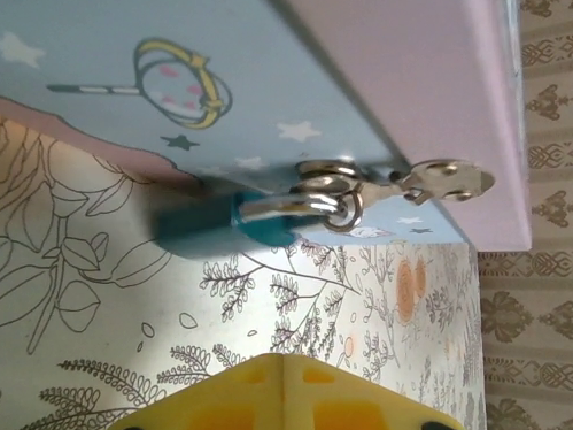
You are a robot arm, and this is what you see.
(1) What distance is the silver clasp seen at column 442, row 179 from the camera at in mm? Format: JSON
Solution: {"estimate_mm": 93}
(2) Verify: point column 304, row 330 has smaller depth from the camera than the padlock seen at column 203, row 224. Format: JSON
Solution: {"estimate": false}
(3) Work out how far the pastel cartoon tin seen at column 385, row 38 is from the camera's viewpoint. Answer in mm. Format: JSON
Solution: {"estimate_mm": 51}
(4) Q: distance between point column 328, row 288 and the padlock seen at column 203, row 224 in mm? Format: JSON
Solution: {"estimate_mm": 99}
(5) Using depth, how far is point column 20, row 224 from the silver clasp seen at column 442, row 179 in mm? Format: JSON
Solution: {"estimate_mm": 80}
